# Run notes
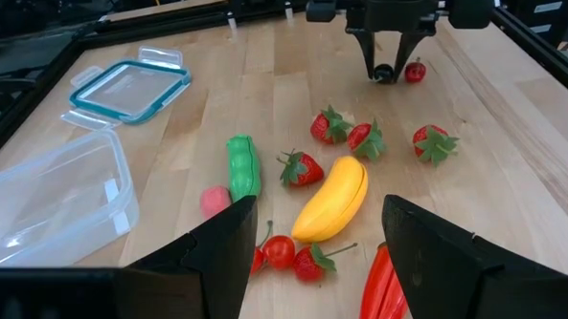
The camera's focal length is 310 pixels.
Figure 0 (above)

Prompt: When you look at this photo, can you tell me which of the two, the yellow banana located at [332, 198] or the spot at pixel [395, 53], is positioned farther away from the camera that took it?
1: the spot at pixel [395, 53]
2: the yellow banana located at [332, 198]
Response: 1: the spot at pixel [395, 53]

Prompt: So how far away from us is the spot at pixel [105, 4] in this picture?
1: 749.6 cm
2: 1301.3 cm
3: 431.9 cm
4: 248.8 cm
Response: 4: 248.8 cm

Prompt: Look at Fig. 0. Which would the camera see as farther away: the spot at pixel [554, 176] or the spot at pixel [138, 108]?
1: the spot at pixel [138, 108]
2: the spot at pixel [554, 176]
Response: 1: the spot at pixel [138, 108]

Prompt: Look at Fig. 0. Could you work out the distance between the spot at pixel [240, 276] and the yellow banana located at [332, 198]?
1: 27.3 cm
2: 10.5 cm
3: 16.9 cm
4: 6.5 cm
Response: 3: 16.9 cm

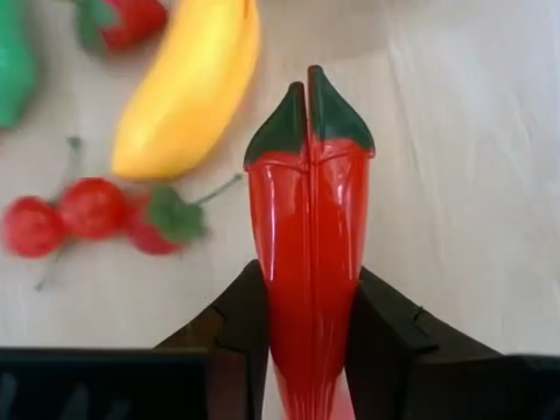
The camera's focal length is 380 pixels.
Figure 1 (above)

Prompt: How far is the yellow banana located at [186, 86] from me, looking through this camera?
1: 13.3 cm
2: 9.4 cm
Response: 1: 13.3 cm

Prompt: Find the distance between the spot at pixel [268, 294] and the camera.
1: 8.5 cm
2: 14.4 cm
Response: 1: 8.5 cm

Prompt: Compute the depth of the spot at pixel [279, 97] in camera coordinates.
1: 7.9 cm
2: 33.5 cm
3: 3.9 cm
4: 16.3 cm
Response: 4: 16.3 cm

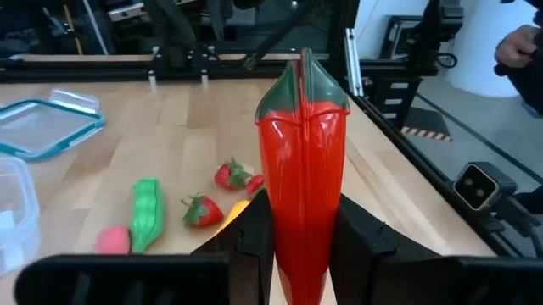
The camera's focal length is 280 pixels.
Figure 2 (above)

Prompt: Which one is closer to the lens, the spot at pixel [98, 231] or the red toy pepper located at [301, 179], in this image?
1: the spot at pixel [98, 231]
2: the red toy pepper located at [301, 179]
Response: 2: the red toy pepper located at [301, 179]

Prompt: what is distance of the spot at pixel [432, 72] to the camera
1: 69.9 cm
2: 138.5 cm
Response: 1: 69.9 cm

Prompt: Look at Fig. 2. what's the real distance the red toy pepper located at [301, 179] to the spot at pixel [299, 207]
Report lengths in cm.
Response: 0.9 cm

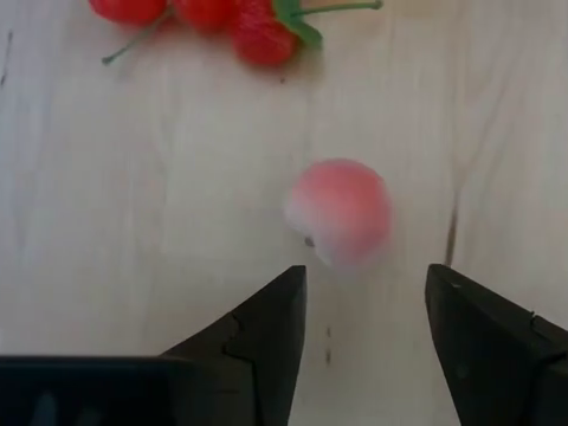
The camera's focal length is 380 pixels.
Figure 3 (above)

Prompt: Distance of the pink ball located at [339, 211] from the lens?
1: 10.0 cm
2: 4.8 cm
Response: 1: 10.0 cm

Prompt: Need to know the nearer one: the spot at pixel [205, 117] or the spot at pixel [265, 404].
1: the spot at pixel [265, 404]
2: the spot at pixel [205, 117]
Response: 1: the spot at pixel [265, 404]

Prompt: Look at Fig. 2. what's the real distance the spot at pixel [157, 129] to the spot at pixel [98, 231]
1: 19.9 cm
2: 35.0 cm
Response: 1: 19.9 cm

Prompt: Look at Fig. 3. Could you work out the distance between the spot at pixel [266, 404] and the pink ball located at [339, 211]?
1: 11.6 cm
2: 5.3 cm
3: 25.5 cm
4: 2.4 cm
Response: 2: 5.3 cm

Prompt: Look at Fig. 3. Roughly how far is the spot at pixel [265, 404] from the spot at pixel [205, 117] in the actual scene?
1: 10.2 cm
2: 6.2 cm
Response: 1: 10.2 cm

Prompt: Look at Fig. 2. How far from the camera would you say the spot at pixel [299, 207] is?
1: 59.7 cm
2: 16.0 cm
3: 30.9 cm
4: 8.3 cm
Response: 4: 8.3 cm

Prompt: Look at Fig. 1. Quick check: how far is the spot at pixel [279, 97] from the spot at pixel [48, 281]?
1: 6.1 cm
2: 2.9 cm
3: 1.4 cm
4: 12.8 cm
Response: 4: 12.8 cm

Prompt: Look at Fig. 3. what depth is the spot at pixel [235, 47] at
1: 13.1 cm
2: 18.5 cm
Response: 1: 13.1 cm

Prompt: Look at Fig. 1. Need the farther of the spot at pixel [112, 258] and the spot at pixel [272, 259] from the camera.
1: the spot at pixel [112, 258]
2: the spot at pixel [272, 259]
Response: 1: the spot at pixel [112, 258]

